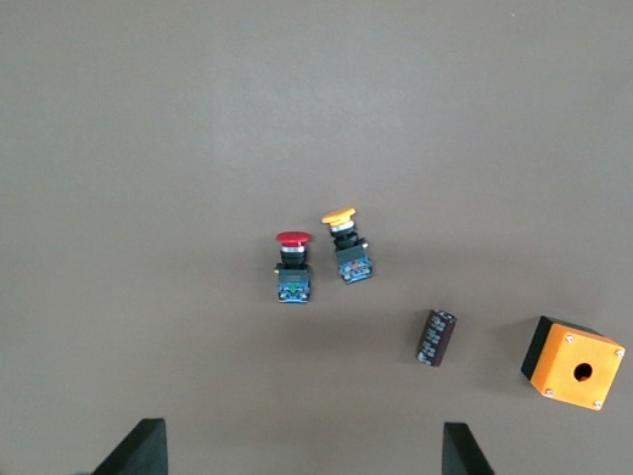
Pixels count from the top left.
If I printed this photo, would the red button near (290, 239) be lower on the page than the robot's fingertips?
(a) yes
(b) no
(b) no
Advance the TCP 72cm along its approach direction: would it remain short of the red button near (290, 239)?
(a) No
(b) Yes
(a) No
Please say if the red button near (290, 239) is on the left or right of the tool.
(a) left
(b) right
(a) left
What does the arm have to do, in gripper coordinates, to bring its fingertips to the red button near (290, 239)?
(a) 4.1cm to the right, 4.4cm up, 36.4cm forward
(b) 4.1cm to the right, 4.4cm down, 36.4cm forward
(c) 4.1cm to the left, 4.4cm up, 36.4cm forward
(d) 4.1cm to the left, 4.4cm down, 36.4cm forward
(c) 4.1cm to the left, 4.4cm up, 36.4cm forward
